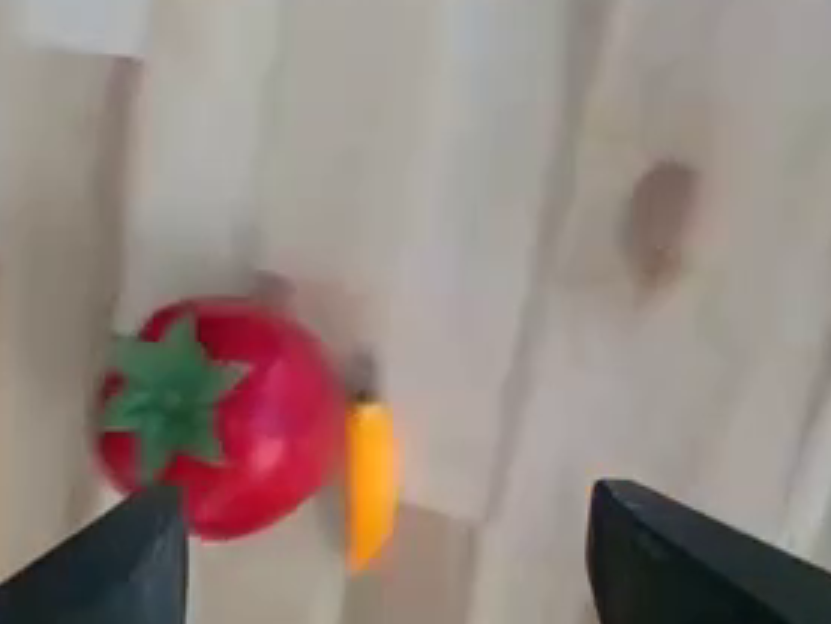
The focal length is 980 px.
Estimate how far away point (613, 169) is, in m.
0.266
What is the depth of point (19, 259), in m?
0.317
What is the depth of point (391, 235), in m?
0.285
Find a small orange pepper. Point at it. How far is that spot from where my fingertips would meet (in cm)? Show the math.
Where the fingertips would meet: at (408, 522), depth: about 10.9 cm
Small orange pepper: at (367, 481), depth: about 29.5 cm
Forward = object depth - fingertip depth = 29.5 - 10.9 = 18.6 cm
Right of the fingertips: about 0.6 cm
Down from the fingertips: about 1.9 cm
Distance = sqrt(forward^2 + right^2 + down^2) = sqrt(18.6^2 + 0.6^2 + 1.9^2) = 18.7 cm
